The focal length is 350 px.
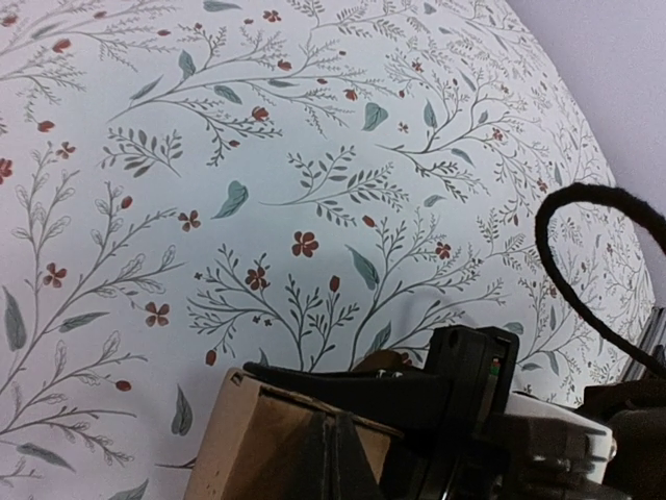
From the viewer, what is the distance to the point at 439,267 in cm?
24.4

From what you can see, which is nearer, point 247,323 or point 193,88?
point 247,323

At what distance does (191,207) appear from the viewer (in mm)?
190

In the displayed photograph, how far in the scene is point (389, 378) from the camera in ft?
0.398

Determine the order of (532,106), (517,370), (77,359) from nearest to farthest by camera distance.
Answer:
1. (77,359)
2. (517,370)
3. (532,106)

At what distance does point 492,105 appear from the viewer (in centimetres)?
33.6

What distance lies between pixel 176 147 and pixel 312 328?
0.135 metres

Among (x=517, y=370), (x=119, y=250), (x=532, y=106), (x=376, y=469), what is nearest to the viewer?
(x=376, y=469)

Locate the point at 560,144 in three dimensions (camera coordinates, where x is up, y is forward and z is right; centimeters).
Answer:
(13.1, 38.2, 30.0)

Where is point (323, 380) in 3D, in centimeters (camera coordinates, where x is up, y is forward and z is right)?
(-5.0, 12.4, -0.2)

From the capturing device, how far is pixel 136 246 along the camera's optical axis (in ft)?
0.565

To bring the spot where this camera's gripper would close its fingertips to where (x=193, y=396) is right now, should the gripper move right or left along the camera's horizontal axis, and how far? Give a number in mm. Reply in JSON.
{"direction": "left", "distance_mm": 71}

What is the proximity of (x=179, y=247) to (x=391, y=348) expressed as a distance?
0.457ft

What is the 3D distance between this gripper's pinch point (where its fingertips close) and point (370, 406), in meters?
0.029

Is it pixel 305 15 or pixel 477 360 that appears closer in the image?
pixel 477 360

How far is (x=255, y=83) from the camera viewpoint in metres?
0.229

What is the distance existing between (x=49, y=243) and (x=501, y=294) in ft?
1.027

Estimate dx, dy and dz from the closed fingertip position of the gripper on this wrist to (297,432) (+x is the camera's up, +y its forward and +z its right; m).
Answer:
(-0.010, 0.015, -0.011)

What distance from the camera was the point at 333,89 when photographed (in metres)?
0.254

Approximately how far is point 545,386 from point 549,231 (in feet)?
0.503

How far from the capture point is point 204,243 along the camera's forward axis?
0.187m

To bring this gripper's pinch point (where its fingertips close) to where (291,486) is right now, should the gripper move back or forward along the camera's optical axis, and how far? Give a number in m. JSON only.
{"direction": "back", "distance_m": 0.032}

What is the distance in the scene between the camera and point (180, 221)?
0.608 ft

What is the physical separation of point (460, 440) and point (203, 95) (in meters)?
0.238

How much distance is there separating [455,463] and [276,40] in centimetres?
29.4

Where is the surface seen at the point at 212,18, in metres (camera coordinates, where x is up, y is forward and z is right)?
(0.180, 0.233, -0.093)

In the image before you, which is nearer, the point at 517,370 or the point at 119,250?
the point at 119,250
